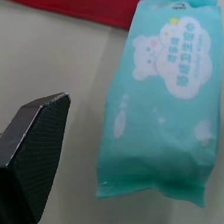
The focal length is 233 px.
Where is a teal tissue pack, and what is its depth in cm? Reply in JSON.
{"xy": [170, 99], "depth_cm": 9.5}
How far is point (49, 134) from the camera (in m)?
0.076
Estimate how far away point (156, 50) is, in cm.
10.6
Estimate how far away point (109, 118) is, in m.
0.093
